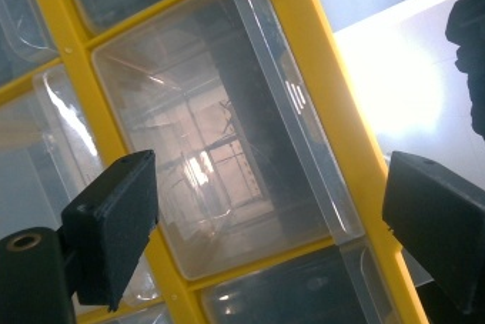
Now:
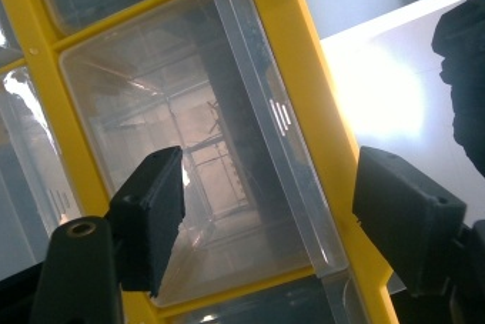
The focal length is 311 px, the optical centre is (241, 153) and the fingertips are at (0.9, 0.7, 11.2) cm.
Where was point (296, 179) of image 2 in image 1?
[312, 154]
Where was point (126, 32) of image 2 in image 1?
[146, 30]
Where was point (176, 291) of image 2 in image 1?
[202, 267]
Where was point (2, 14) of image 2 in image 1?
[39, 18]
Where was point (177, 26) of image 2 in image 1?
[189, 25]
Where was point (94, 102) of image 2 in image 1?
[123, 97]
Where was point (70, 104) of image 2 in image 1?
[103, 99]
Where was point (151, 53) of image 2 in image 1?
[168, 51]
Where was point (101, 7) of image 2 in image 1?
[122, 10]
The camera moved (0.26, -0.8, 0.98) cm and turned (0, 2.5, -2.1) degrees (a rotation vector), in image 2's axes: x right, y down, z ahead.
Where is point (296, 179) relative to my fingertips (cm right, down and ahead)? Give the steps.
Same point in image 1: (312, 154)
Lens distortion: small
Corrected for the turn = (312, 154) rotated by (0, -2.5, 2.1) degrees = (298, 156)
Shift in y = 156 − 179 = -23 px
Pixels from centre = 156 − 153 = 3 px
Depth = (focal length × move down − pixels from centre × move ahead) / shift = (311 × (-0.8) − 3 × 0.98) / (-23) = (-248.8 − 2.94) / (-23) = -251.74 / (-23) = 10.9 cm
Right of the camera = (x − centre x) × depth / focal length = (296 − 241) × 10.9 / 311 = 1.9 cm
Down from the camera = (y − centre y) × depth / focal length = (179 − 153) × 10.9 / 311 = 0.9 cm
From the fingertips = (right, down, depth) − fingertips = (1.9, 0.9, 10.9) − (0.9, 0.7, 11.2) = (1.0, 0.2, -0.3) cm
Between the fingers? yes
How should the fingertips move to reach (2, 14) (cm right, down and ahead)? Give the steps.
Same point in image 1: (39, 18)
Lens distortion: small
Corrected for the turn = (39, 18) rotated by (0, -2.5, 2.1) degrees = (24, 6)
Shift in x = 24 − 2 = 22 px
Pixels from centre = 24 − 241 = -217 px
Depth = (focal length × move right − pixels from centre × move ahead) / shift = (311 × 0.26 − (-217) × 0.98) / 22 = (80.86 − (-212.66)) / 22 = 293.52 / 22 = 13.3 cm
Right of the camera = (x − centre x) × depth / focal length = (2 − 241) × 13.3 / 311 = -10.2 cm
Down from the camera = (y − centre y) × depth / focal length = (14 − 153) × 13.3 / 311 = -5.9 cm
From the fingertips = (right, down, depth) − fingertips = (-10.2, -5.9, 13.3) − (0.9, 0.7, 11.2) = (-11.1, -6.6, 2.1) cm
Between the fingers? no
